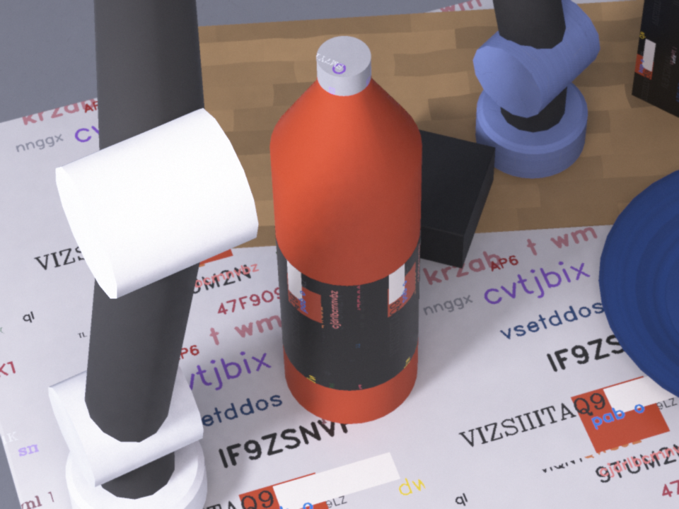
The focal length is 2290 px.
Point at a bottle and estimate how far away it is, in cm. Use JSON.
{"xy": [348, 240], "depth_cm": 132.1}
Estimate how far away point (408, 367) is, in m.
1.466
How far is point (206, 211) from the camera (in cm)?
103.3
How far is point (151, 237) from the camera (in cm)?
102.6
